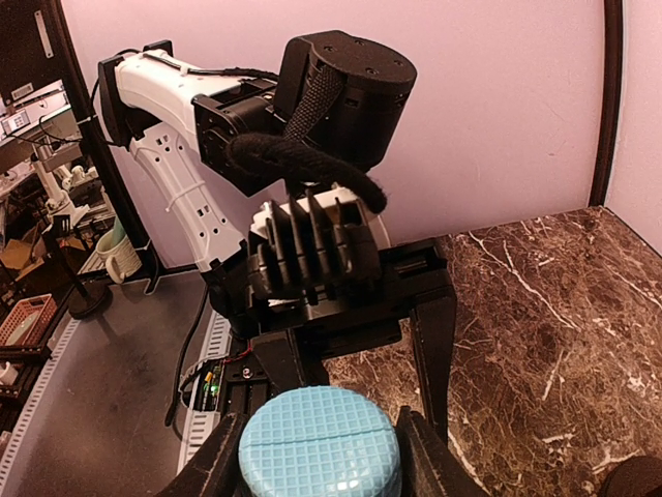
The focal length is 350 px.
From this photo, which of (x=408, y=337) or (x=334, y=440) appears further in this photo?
(x=408, y=337)

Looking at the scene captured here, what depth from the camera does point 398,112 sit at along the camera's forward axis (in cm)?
17.0

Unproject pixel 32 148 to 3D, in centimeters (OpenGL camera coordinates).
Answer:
(-67.1, 23.4, -61.1)

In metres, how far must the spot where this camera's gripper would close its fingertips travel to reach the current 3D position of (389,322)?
0.106

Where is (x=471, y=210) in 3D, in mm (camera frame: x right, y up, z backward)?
(303, 78, -672)

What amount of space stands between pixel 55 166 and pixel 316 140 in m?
0.773

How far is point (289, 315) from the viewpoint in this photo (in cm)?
17.0

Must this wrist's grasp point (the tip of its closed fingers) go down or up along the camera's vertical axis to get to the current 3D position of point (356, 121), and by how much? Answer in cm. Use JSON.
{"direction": "up", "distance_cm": 11.4}

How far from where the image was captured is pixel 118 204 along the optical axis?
0.611m

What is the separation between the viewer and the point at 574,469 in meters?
0.259

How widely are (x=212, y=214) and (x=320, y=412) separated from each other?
0.377 meters

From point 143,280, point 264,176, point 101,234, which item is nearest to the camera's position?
point 264,176

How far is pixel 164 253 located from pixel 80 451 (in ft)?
1.424

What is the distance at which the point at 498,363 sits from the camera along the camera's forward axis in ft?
1.307

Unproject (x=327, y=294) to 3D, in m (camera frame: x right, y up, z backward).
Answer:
(0.003, -0.021, -0.163)

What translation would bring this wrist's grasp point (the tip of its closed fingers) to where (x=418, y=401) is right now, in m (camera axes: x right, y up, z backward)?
(0.115, -0.129, -0.293)

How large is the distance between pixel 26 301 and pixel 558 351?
1.553m

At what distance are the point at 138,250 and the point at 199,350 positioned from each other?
0.283 m

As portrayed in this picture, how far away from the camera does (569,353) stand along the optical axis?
0.377 metres

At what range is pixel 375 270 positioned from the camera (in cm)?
15.1

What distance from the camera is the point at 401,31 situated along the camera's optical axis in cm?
48.4

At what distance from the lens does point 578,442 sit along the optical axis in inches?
11.07

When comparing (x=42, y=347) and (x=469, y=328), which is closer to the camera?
(x=469, y=328)

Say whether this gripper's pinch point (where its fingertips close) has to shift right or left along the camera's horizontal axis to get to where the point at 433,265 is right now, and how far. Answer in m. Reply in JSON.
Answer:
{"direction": "right", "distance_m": 0.053}

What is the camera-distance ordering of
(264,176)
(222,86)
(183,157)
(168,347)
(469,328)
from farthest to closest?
(168,347) > (469,328) > (183,157) > (222,86) > (264,176)

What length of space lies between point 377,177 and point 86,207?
3.496 feet

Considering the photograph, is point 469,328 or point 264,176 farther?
point 469,328
